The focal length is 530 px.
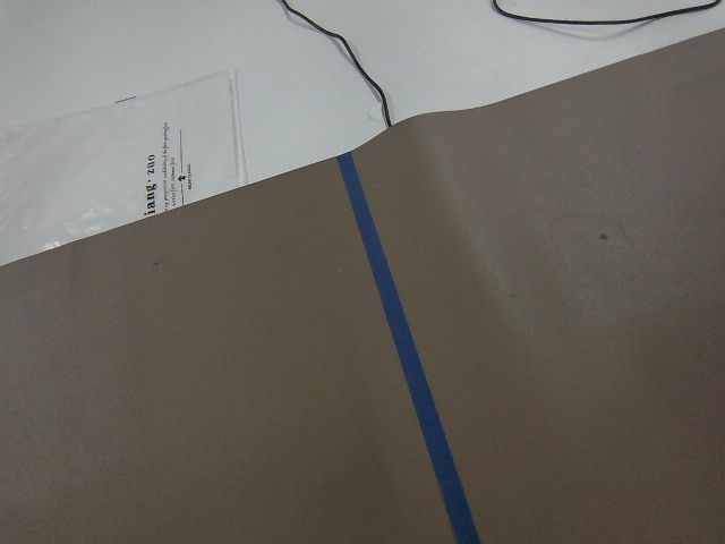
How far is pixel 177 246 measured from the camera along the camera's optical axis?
33.7 cm

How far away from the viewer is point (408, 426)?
25.8 centimetres

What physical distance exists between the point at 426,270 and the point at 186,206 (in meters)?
0.169

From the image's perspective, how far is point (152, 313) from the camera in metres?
0.317

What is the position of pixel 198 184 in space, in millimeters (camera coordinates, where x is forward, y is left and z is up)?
(497, 155, 86)

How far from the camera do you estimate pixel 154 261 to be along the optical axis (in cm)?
33.5

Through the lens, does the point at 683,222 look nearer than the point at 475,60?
Yes

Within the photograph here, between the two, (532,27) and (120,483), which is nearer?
(120,483)

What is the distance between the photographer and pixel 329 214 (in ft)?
1.073

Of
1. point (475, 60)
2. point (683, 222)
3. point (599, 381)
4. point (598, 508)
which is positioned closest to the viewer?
point (598, 508)

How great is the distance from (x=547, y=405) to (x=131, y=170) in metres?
0.448

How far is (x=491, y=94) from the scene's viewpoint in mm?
490

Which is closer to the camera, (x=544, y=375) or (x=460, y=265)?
(x=544, y=375)

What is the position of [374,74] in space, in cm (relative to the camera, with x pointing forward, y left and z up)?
(53.0, -1.1, 20.2)

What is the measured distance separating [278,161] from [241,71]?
0.141 metres

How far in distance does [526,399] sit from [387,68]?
1.274 feet

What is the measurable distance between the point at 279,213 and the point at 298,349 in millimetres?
94

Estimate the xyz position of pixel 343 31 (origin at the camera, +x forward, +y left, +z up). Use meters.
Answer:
(0.569, 0.021, 0.263)

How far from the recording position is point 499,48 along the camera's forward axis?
0.517 meters

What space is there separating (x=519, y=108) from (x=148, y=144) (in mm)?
374

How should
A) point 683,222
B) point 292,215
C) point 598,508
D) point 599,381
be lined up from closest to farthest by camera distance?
point 598,508, point 599,381, point 683,222, point 292,215

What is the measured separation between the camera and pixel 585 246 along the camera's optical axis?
11.27 inches

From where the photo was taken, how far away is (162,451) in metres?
0.276
